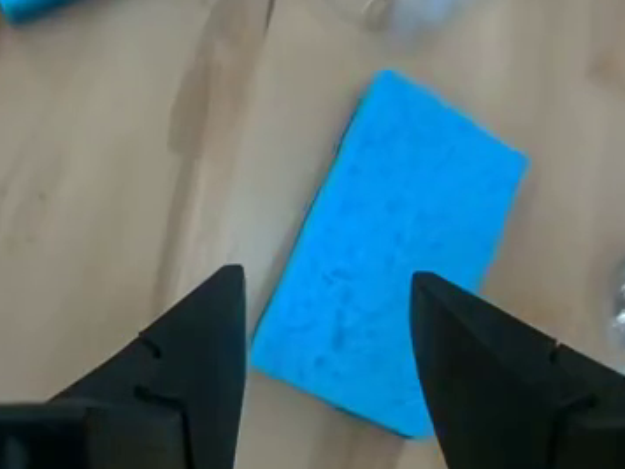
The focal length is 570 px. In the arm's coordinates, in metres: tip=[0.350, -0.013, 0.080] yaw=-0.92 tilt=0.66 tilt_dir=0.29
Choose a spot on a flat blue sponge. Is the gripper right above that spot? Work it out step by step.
Flat blue sponge: at (394, 269)
Going straight down, the gripper lands at: (246, 316)
Offset right in the image ≈ 0.047 m
Offset up in the image ≈ 0.016 m
Image right, in the arm's axes = (cos(yaw), sin(yaw)) = (cos(-0.92), sin(-0.92)) = (0.606, -0.796)
Image up, in the arm's axes = (-sin(yaw), cos(yaw)) = (0.796, 0.606)
Move = offset right × image right + offset up × image up = 0.047 × (0.606, -0.796) + 0.016 × (0.796, 0.606) = (0.041, -0.028) m
Target = tip + move = (0.350, -0.013) + (0.041, -0.028) = (0.391, -0.041) m
Distance to move = √(0.041² + (-0.028)²) = 0.050 m
Lined up (within 0.02 m)? 0.050 ≥ 0.02, so no
